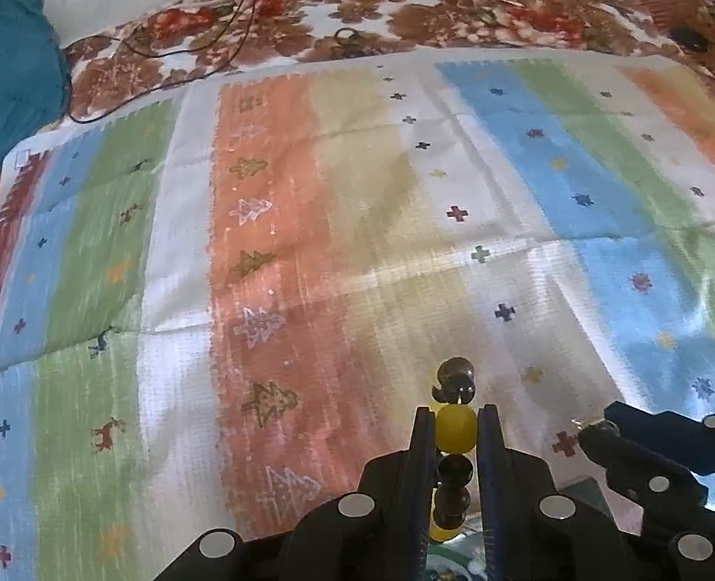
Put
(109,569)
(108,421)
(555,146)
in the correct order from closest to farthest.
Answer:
(109,569) → (108,421) → (555,146)

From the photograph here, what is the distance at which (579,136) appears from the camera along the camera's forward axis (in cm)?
48.7

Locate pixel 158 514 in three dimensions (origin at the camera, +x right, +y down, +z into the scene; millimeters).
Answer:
(-142, 145, 256)

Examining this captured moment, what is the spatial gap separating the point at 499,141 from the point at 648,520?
1.472 feet

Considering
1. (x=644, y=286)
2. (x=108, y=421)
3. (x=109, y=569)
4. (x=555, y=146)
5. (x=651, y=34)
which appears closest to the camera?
(x=109, y=569)

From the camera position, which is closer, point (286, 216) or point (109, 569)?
point (109, 569)

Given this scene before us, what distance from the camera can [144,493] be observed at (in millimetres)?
266

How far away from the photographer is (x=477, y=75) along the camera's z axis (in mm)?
582

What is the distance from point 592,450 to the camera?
0.147 m

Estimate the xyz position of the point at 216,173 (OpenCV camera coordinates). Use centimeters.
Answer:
(-15.7, -12.6, 46.2)

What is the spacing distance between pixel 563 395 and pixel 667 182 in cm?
33.8

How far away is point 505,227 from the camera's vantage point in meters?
0.390

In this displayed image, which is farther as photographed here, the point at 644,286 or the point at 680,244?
the point at 680,244

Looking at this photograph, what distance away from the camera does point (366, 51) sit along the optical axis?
63.9 cm

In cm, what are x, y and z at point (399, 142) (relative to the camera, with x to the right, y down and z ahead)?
(4.1, -16.3, 47.6)

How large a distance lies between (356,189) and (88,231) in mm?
301

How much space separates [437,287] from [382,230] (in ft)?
0.252

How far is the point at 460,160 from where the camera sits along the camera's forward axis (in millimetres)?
451

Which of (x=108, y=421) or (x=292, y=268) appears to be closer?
(x=108, y=421)

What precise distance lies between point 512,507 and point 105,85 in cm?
84.1

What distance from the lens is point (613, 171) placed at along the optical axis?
1.448 feet

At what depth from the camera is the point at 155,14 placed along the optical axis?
2.385 ft

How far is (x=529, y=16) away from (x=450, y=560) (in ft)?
2.839
